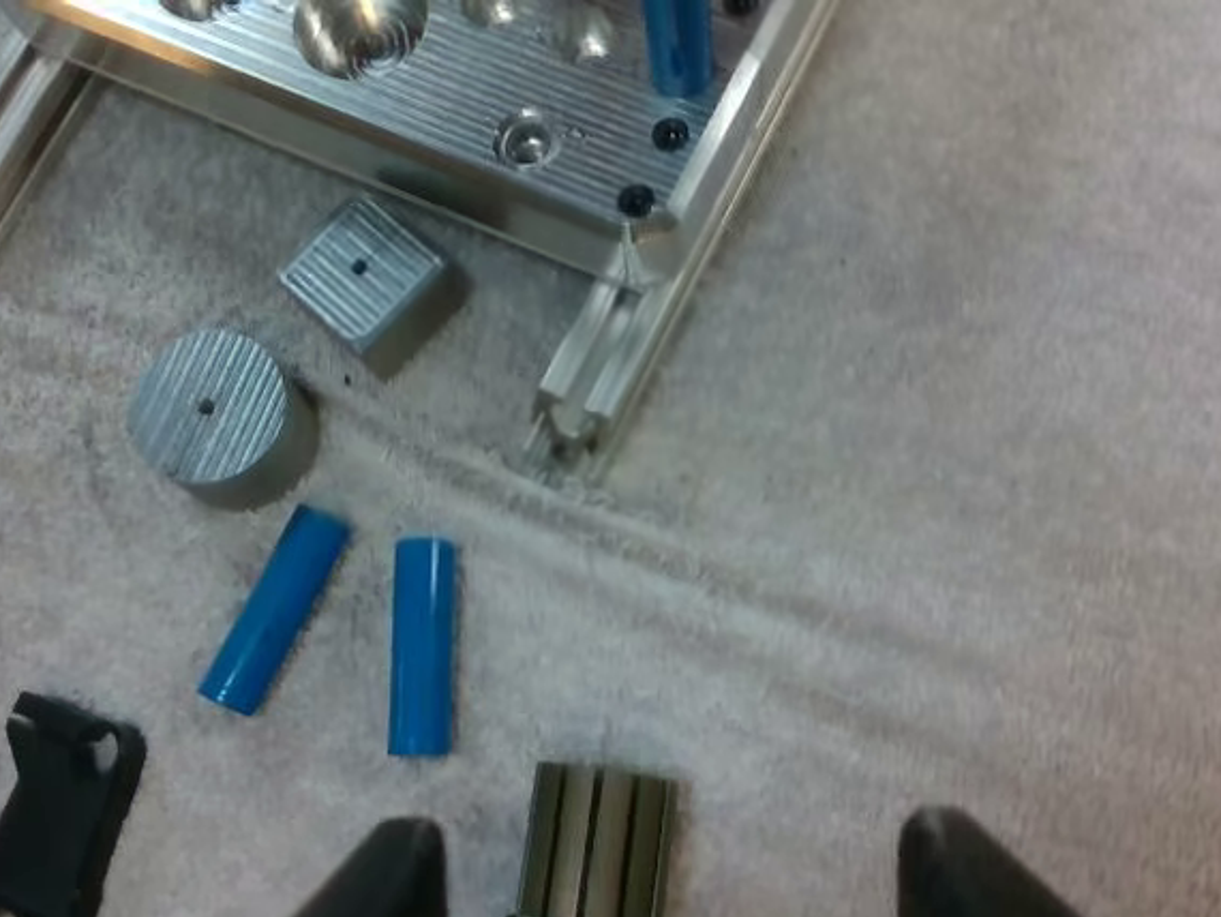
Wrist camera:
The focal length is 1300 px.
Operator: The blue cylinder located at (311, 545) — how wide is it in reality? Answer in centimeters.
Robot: About 1.8 cm across.
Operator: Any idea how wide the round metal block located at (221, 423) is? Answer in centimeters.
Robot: Just about 5.4 cm.
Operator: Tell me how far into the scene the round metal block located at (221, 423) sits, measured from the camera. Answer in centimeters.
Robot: Somewhere near 39.2 cm.
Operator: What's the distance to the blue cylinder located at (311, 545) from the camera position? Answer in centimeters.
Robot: 39.3 cm.
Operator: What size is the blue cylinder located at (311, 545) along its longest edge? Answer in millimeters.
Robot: close to 64 mm
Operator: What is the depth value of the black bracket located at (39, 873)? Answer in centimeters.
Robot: 37.9 cm, roughly.
